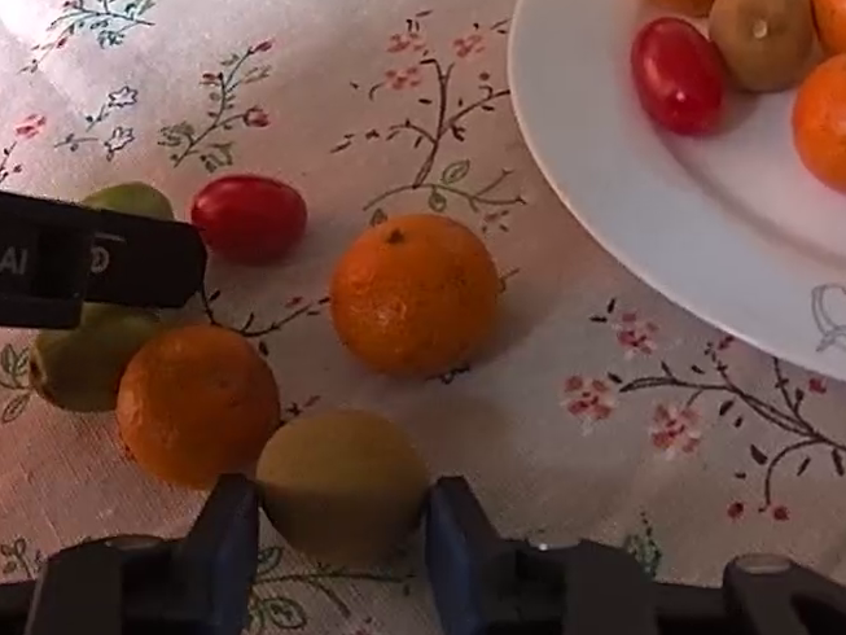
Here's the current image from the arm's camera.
How far away from the viewer does the brown kiwi at (763, 35) sit in mm? Format: JSON
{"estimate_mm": 199}
Can you estimate how wide the red tomato at (253, 217) actually is in mm? Format: JSON
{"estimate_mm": 27}
